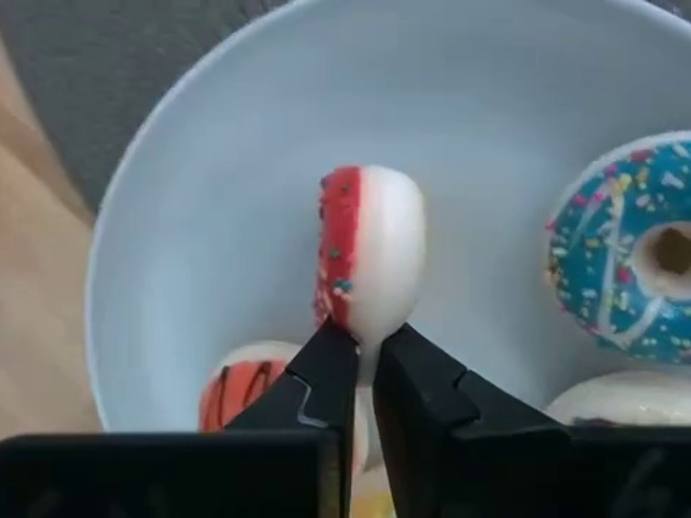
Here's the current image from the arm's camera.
Query: I want the depth gap: how far behind the small red-frosted donut at pixel (370, 271) is point (451, 125)? Tell me briefly.
Result: Close to 2.8 cm.
Query: What depth would a depth sensor at the camera report for point (35, 423)? Tell me briefly.
Result: Estimated at 18.2 cm.
Query: What's the depth to the blue sprinkled donut at pixel (674, 259)? Answer in a sentence.
Result: I'd estimate 10.7 cm.
Query: The small red-frosted donut at pixel (370, 271) and the blue sprinkled donut at pixel (674, 259): distance? Tell me briefly.
Result: ~7.0 cm
Query: which is nearer, point (508, 248) or point (372, 259)
Answer in a sentence.
Result: Point (372, 259) sits closer.
Query: What distance is point (311, 361) from the camera at? Tell me briefly.
Result: About 7.9 cm from the camera.
Query: Estimate how far point (148, 138) lies from point (645, 33) in the physical scene. Tell me briefly.
Result: Looks like 12.3 cm.
